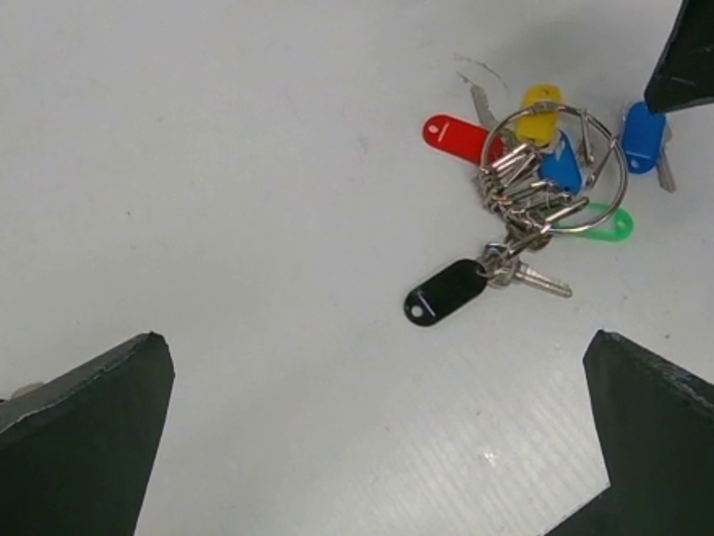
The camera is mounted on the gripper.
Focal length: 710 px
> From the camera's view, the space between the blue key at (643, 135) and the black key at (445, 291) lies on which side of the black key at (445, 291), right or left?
right
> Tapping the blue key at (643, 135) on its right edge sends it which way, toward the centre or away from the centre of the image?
toward the centre
